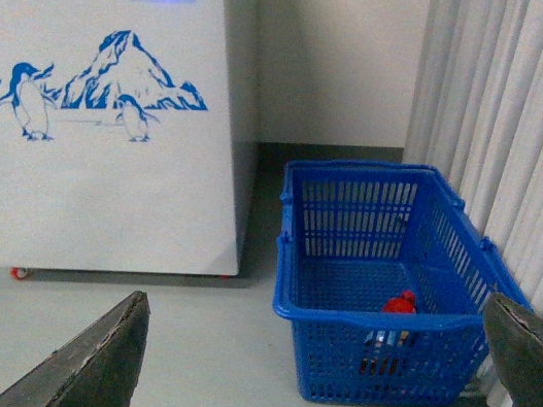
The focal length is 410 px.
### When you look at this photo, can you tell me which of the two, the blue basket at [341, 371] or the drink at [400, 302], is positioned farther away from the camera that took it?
I think the drink.

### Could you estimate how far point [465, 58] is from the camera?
About 0.746 metres from the camera.

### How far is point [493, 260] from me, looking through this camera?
I'd estimate 0.597 metres.

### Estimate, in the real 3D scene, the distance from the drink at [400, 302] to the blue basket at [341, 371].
Close to 0.225 metres.

